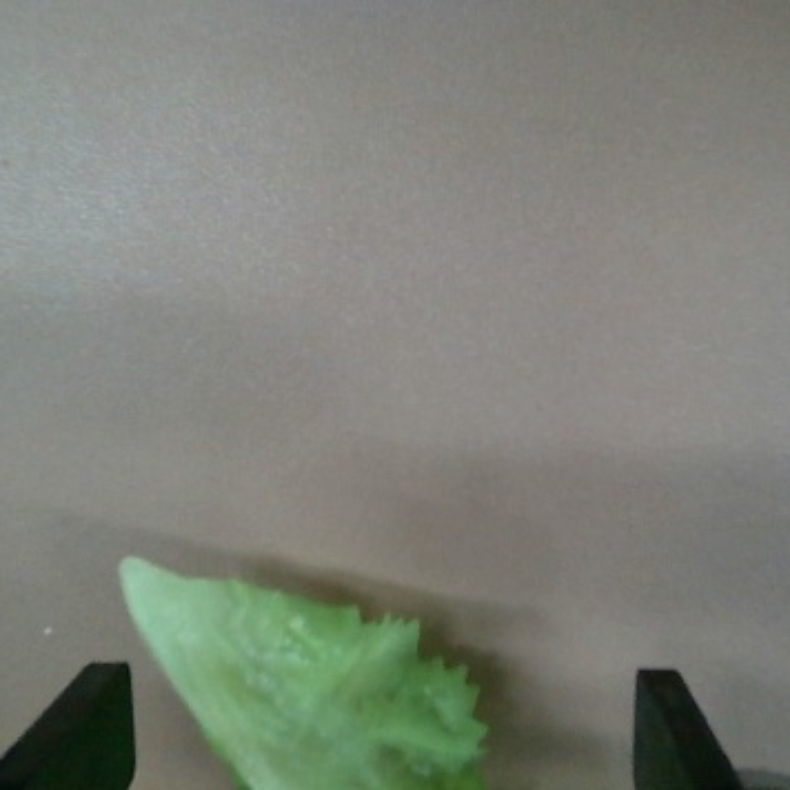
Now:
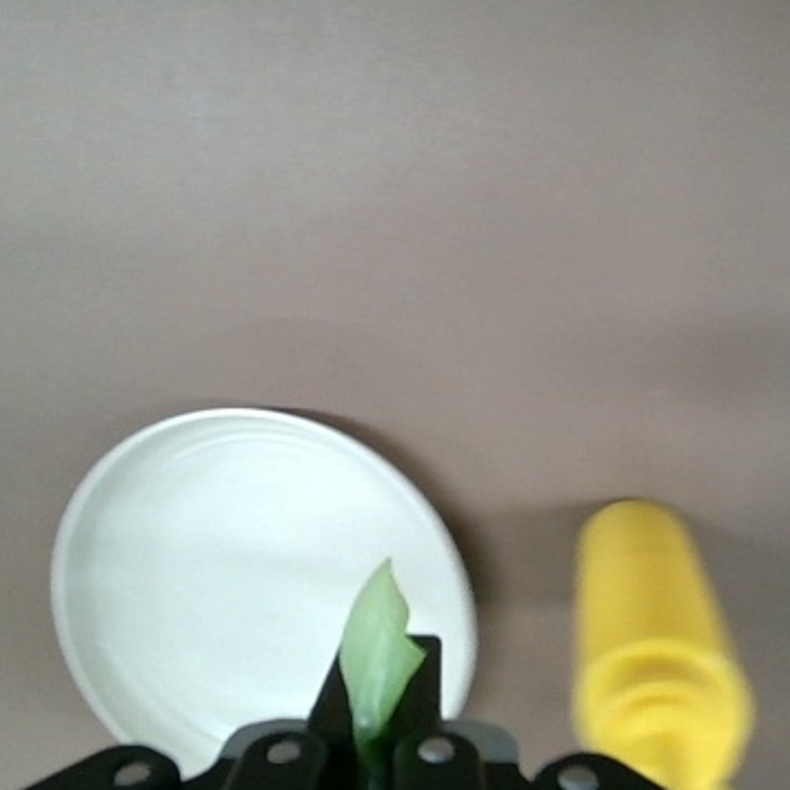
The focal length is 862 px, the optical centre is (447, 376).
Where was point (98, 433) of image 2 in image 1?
out of view
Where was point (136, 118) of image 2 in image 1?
out of view
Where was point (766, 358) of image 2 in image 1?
[305, 568]
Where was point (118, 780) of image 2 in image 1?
on the gripper
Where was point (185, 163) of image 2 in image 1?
out of view
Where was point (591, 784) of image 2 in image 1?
on the gripper
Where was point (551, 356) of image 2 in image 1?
out of view
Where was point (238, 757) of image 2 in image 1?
on the gripper
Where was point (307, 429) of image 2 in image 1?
out of view
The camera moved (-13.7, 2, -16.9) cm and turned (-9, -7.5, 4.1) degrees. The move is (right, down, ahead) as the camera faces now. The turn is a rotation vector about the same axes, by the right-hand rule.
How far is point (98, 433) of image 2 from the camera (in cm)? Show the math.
In image 1: out of view, so can't triangulate
Depth ≈ 41.3 cm
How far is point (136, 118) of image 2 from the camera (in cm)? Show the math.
In image 1: out of view, so can't triangulate
Depth ≈ 38.1 cm
